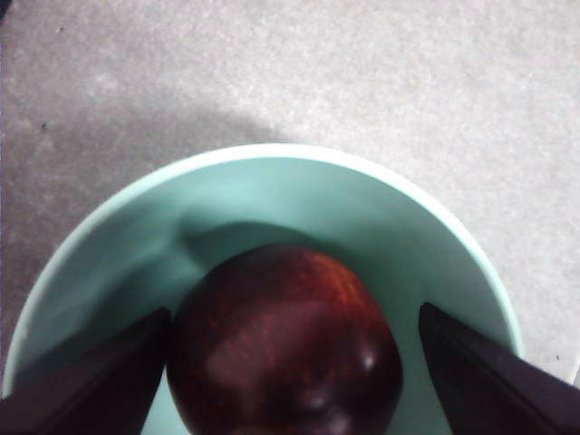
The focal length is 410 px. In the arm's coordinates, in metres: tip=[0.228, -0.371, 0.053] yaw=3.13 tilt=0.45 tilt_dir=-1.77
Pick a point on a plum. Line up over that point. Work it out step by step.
Plum: pixel (285, 339)
Where the gripper would land: (300, 316)
Error right in the picture: about -0.006 m
Error up in the picture: about -0.001 m
Picture right, in the arm's axes = (cos(yaw), sin(yaw)) = (cos(3.13), sin(3.13)) = (-1.000, 0.012)
Picture up, in the arm's axes = (-sin(yaw), cos(yaw)) = (-0.012, -1.000)
Move = error right * picture right + error up * picture up = -0.006 * (-1.000, 0.012) + (-0.001) * (-0.012, -1.000) = (0.006, 0.001) m
New position = tip + move = (0.228, -0.371) + (0.006, 0.001) = (0.234, -0.370) m
Distance to move = sqrt(0.006^2 + 0.001^2) = 0.006 m
Lined up already (within 0.02 m)? 0.006 < 0.02, so yes
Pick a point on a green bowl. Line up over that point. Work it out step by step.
Green bowl: pixel (273, 195)
Where the gripper would land: (300, 316)
Error right in the picture: about -0.008 m
Error up in the picture: about 0.037 m
Picture right, in the arm's axes = (cos(yaw), sin(yaw)) = (cos(3.13), sin(3.13)) = (-1.000, 0.012)
Picture up, in the arm's axes = (-sin(yaw), cos(yaw)) = (-0.012, -1.000)
Move = error right * picture right + error up * picture up = -0.008 * (-1.000, 0.012) + 0.037 * (-0.012, -1.000) = (0.008, -0.037) m
New position = tip + move = (0.228, -0.371) + (0.008, -0.037) = (0.236, -0.408) m
Distance to move = sqrt(0.008^2 + (-0.037)^2) = 0.038 m
Lined up already (within 0.02 m)? 0.038 >= 0.02, so no
